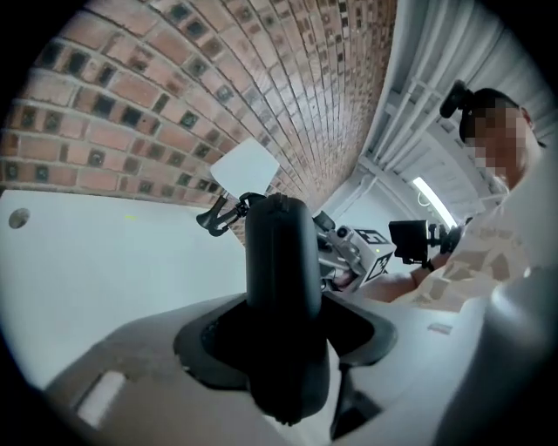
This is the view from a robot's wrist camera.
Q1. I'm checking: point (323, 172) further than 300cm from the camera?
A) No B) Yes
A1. A)

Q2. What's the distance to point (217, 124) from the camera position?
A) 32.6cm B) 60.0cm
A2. A)

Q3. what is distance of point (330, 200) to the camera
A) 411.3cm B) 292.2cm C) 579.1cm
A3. B)

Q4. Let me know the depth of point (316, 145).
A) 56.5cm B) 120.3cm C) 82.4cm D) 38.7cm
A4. C)

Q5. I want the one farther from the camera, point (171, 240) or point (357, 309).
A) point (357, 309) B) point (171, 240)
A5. B)

